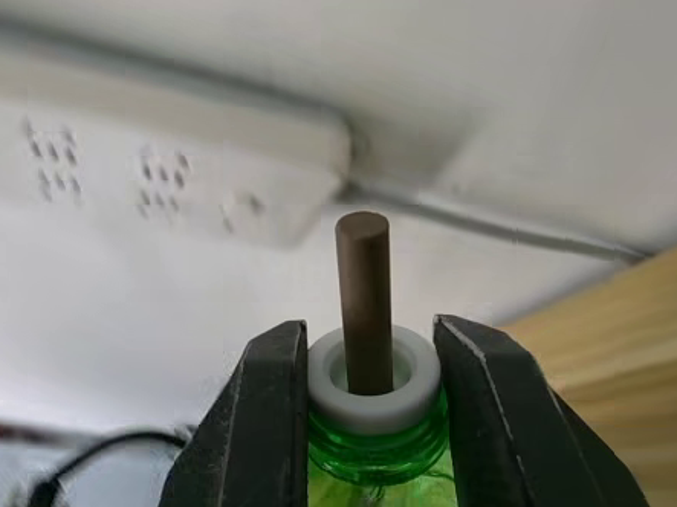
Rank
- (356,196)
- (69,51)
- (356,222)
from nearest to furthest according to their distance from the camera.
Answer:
(356,222), (69,51), (356,196)

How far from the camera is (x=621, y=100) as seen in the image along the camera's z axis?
0.22m

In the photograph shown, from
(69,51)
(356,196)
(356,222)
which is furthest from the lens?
(356,196)

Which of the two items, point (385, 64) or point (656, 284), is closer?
point (385, 64)

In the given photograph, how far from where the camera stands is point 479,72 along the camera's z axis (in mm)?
216

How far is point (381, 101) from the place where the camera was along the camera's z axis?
0.771 ft

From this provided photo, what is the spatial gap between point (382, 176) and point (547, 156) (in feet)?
0.24

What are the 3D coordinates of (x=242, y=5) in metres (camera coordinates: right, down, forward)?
(-0.032, -0.083, 0.201)

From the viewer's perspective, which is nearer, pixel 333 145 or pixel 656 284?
pixel 333 145

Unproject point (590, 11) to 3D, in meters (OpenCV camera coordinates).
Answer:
(0.078, -0.074, 0.187)

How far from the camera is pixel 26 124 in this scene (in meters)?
0.22

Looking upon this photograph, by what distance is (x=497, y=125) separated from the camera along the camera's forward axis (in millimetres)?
241

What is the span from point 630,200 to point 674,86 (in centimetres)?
7.7

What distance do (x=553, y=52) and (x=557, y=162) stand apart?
0.07m

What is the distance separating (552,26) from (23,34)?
18.3 centimetres

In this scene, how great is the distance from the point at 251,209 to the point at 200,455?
0.653 ft

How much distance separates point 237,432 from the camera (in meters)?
0.07

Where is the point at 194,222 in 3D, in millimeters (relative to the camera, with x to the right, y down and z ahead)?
(-65, -14, 270)

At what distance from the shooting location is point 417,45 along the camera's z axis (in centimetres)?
20.8

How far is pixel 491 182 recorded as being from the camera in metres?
0.28

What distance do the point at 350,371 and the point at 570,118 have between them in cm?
18.1

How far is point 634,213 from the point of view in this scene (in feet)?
0.94

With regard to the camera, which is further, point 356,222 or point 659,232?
point 659,232
